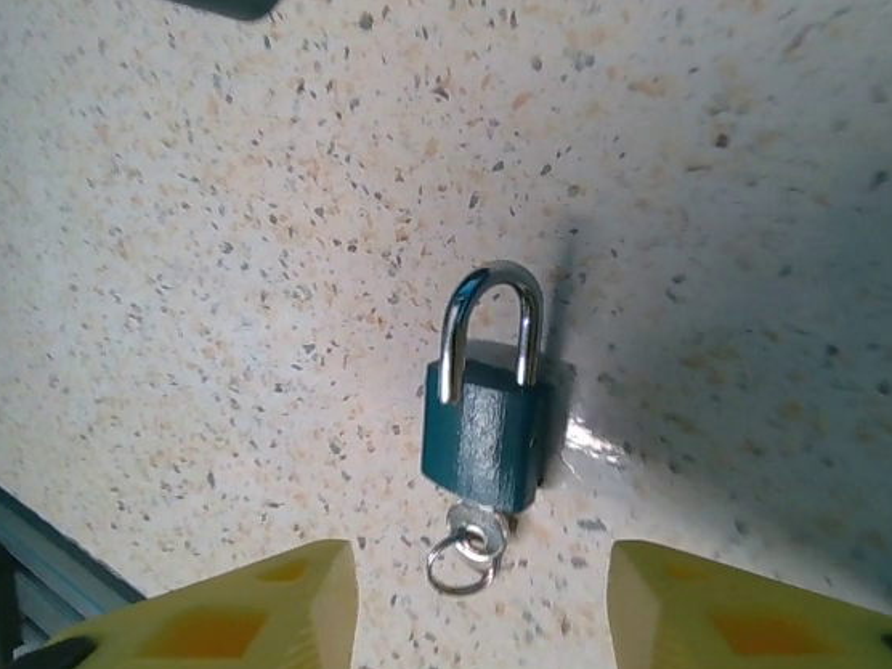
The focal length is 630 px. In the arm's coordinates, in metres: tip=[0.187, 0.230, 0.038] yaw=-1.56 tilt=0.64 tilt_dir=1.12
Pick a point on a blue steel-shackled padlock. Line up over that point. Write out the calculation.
Blue steel-shackled padlock: at (486, 408)
Spot straight below the gripper: (577, 492)
Gap right in the picture ≈ -0.015 m
Gap up in the picture ≈ 0.017 m
Picture right, in the arm's axes = (cos(yaw), sin(yaw)) = (cos(-1.56), sin(-1.56)) = (0.011, -1.000)
Picture up, in the arm's axes = (-sin(yaw), cos(yaw)) = (1.000, 0.011)
Move = gap right * picture right + gap up * picture up = -0.015 * (0.011, -1.000) + 0.017 * (1.000, 0.011) = (0.017, 0.015) m
Target = tip + move = (0.187, 0.230) + (0.017, 0.015) = (0.204, 0.245) m
Length of the move = sqrt(0.017^2 + 0.015^2) = 0.023 m
Lined up to begin with (within 0.02 m)? 0.023 >= 0.02, so no
